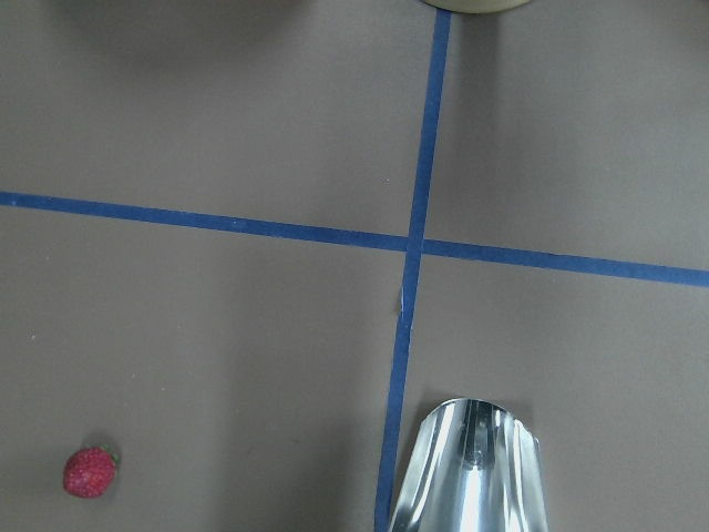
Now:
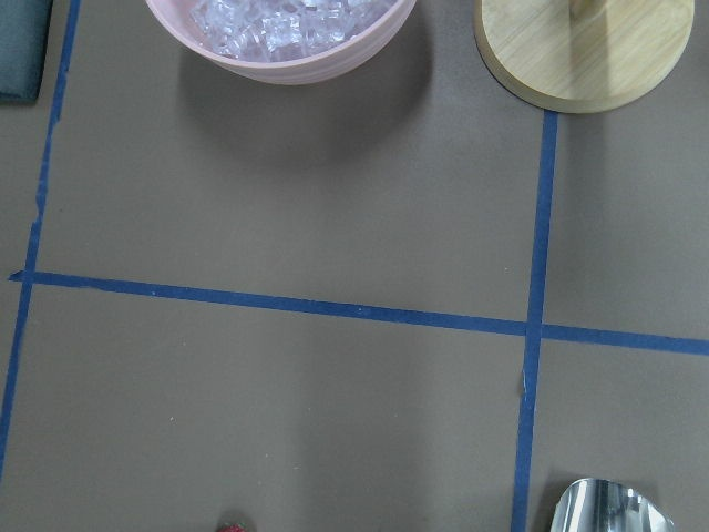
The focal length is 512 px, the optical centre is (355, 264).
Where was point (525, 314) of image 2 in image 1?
[407, 228]
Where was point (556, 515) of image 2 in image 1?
[420, 436]
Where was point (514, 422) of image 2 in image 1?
[390, 341]
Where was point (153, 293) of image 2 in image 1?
[13, 202]
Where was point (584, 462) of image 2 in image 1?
[459, 382]
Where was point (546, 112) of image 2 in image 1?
[439, 10]
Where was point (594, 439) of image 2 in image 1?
[470, 358]
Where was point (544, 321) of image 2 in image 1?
[425, 237]
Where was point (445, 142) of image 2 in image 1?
[331, 41]
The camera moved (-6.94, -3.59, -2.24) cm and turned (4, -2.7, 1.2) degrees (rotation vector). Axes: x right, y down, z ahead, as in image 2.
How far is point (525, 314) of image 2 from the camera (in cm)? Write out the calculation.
Match in image 1: (407, 228)
Lens distortion: small
Corrected for the turn = (407, 228) rotated by (-4, 2.7, -1.2) degrees = (431, 262)
Parallax in x = 431 - 525 = -94 px
Pixels from centre = 431 - 355 = 76 px
Depth = (focal length · move right - pixels from centre · move ahead) / parallax = (512 · (-6.94) - 76 · (-2.24)) / (-94) = (-3553.28 - (-170.24)) / (-94) = -3383.04 / (-94) = 36.0 cm
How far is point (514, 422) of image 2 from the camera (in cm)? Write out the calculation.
Match in image 1: (390, 341)
Lens distortion: small
Corrected for the turn = (390, 341) rotated by (-4, 2.7, -1.2) degrees = (417, 377)
Parallax in x = 417 - 514 = -97 px
Pixels from centre = 417 - 355 = 62 px
Depth = (focal length · move right - pixels from centre · move ahead) / parallax = (512 · (-6.94) - 62 · (-2.24)) / (-97) = (-3553.28 - (-138.88)) / (-97) = -3414.4 / (-97) = 35.2 cm
